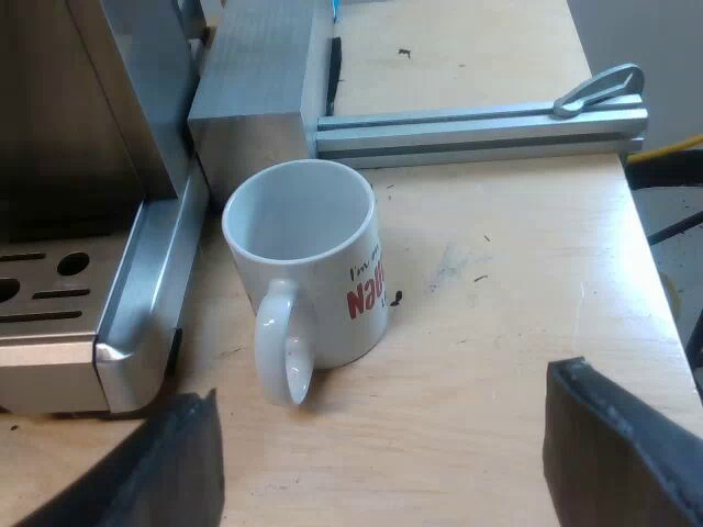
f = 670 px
Of the two, the white mug near (309, 276) and the small lever near (599, 89), the one nearest the camera is the white mug.
Of the two, the thick metal block near (248, 78) and point (35, 64), the one nearest the camera is point (35, 64).
Of the two, point (118, 300) and point (67, 192), the one nearest the camera is point (118, 300).
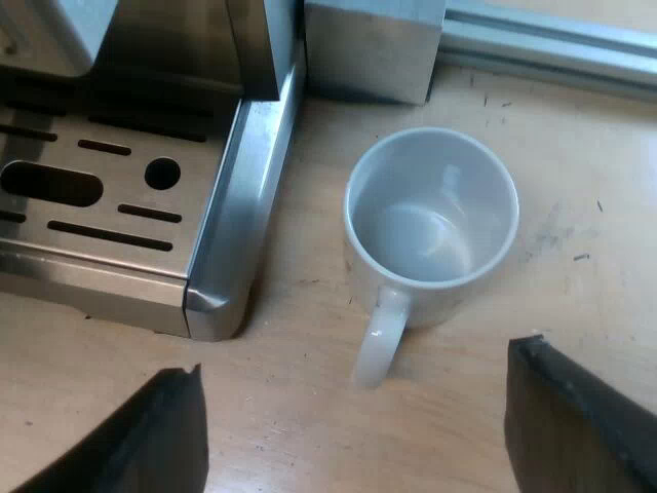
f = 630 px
Of the two, the slotted drip tray grate near (92, 189) and the aluminium rail near (554, 41), the one nearest the camera is the slotted drip tray grate.
